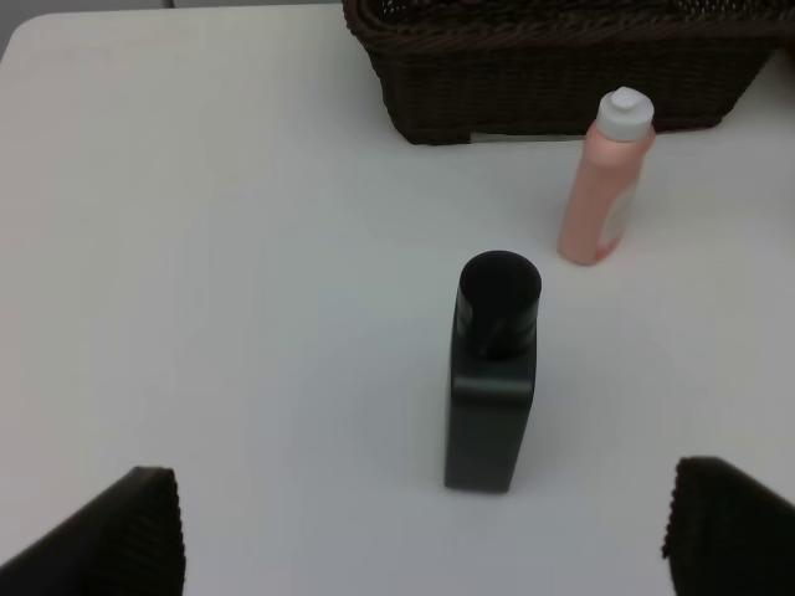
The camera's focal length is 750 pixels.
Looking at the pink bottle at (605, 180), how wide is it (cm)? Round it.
It's about 3 cm across.
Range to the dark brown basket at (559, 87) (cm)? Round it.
About 49 cm from the camera.
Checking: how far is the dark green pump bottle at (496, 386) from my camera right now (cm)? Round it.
Somewhere near 29 cm.
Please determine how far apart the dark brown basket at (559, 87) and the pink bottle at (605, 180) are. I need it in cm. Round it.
Around 11 cm.
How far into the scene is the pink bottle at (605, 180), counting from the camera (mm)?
Estimated at 403 mm.
